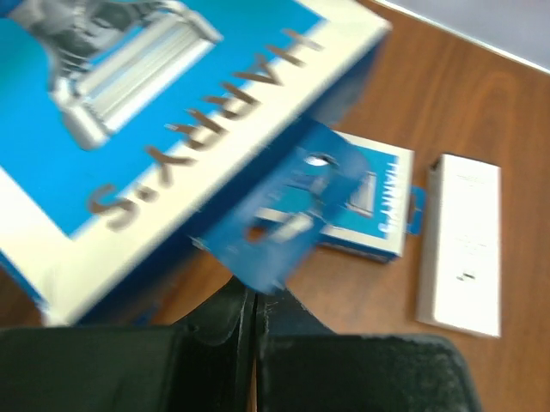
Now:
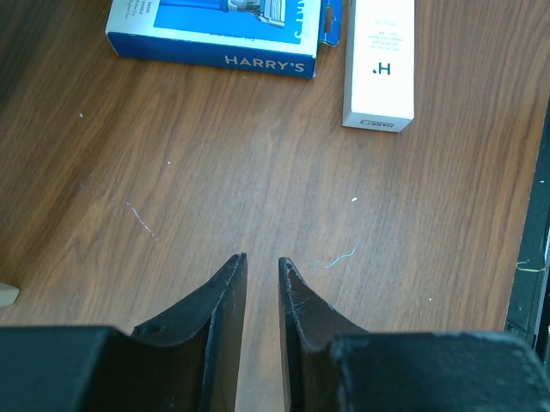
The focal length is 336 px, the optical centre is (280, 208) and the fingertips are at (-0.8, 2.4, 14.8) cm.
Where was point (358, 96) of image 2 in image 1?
[441, 305]
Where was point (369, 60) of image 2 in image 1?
[454, 265]
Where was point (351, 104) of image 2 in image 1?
[433, 312]
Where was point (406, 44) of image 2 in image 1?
[489, 251]
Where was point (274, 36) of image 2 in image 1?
[358, 225]
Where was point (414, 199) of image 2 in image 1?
out of view
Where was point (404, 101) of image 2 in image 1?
[486, 316]
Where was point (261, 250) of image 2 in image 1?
out of view
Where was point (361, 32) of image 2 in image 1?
[446, 236]
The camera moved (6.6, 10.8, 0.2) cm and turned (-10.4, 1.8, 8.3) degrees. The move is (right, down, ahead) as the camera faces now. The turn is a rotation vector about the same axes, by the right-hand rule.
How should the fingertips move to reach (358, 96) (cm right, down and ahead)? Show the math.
Match in image 1: (441, 305)
Lens distortion: small
With the camera's turn undone = (441, 305) rotated by (10.4, -1.8, -8.3) degrees = (431, 219)
Shift in y = 219 - 96 = 123 px
Pixels from centre = 219 - 208 = 11 px
Depth = (focal length * move down - pixels from centre * move ahead) / shift = (336 * 10.8 - 11 * 0.2) / 123 = (3628.8 - 2.2) / 123 = 3626.6 / 123 = 29.5 cm
Right of the camera = (x - centre x) * depth / focal length = (358 - 280) * 29.5 / 336 = 6.8 cm
Down from the camera = (y - centre y) * depth / focal length = (96 - 208) * 29.5 / 336 = -9.8 cm
From the fingertips = (right, down, depth) - fingertips = (6.8, -9.8, 29.5) - (-0.8, 2.4, 14.8) = (7.6, -12.2, 14.7) cm
Between the fingers? no
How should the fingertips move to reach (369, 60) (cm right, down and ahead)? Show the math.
Match in image 1: (454, 265)
Lens distortion: small
With the camera's turn undone = (454, 265) rotated by (10.4, -1.8, -8.3) degrees = (441, 179)
Shift in y = 179 - 60 = 119 px
Pixels from centre = 179 - 208 = -29 px
Depth = (focal length * move down - pixels from centre * move ahead) / shift = (336 * 10.8 - (-29) * 0.2) / 119 = (3628.8 - (-5.8)) / 119 = 3634.6 / 119 = 30.5 cm
Right of the camera ~ 8.2 cm
Down from the camera ~ -13.6 cm
From the fingertips = (right, down, depth) - fingertips = (8.2, -13.6, 30.5) - (-0.8, 2.4, 14.8) = (9.0, -16.0, 15.7) cm
Between the fingers? no
